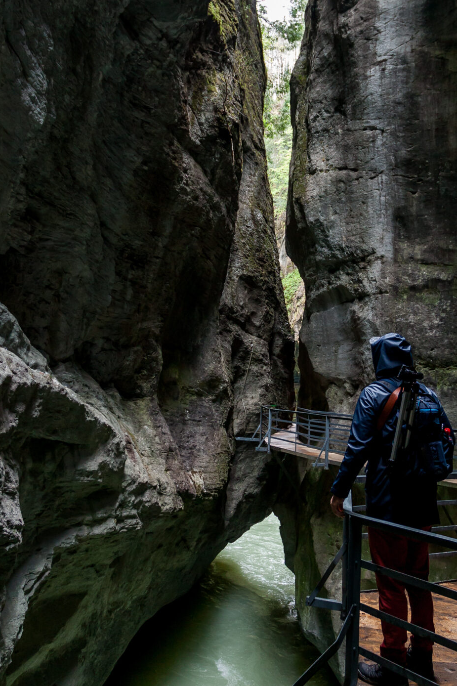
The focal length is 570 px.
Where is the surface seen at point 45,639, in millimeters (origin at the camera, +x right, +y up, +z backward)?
(-1504, -2438, -4979)

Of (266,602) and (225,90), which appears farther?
(266,602)

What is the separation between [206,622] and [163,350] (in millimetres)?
5193

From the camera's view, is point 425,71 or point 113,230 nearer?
point 113,230

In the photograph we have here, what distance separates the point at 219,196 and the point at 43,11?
4104 mm

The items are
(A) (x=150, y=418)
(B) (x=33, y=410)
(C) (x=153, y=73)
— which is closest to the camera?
(B) (x=33, y=410)

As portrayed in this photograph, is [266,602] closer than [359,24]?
No

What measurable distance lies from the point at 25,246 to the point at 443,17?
820 centimetres

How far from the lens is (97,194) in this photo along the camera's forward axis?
5.49 metres

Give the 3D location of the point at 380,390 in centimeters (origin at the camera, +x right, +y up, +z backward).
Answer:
(80, -24, -299)

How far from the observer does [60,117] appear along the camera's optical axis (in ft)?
14.8

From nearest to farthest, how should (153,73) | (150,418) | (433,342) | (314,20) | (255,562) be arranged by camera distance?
(153,73)
(150,418)
(433,342)
(314,20)
(255,562)

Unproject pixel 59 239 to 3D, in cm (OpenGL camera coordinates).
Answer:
(-145, 91, -496)

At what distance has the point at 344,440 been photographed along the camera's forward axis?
347 inches

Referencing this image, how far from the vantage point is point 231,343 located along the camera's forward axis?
401 inches

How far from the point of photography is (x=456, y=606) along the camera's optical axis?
453 cm

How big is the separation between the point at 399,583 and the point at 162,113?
4.94 meters

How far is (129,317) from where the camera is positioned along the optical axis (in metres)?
6.34

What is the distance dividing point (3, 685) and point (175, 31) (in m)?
5.70

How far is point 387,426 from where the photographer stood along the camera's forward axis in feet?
9.56

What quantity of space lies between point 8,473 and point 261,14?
15.5m

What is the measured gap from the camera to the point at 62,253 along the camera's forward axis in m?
5.02

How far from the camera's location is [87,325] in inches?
227
